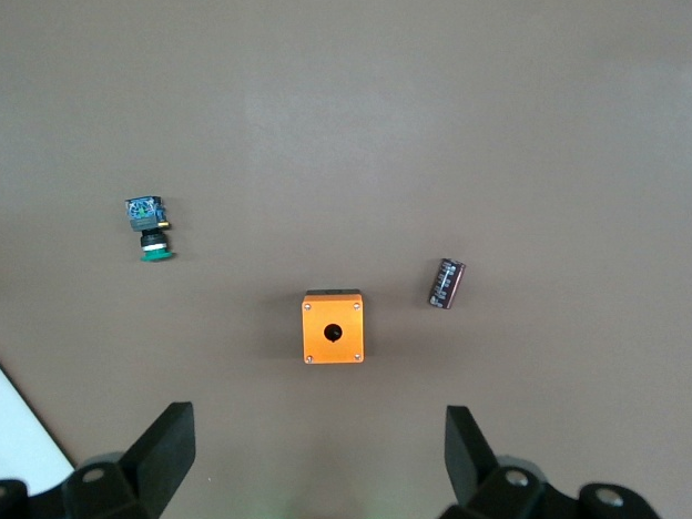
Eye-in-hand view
Q1. In the actual world, the surface at (661, 34) is how far from the surface at (16, 343) in centimetres?
A1. 92.5 cm.

Q2. How far into the scene is the surface at (16, 343), counting from the camera in centimetres?
A2. 58.1 cm.

Q3. is the camera less than 42 cm away from the surface at (191, 355)
True or false?
A3. False.

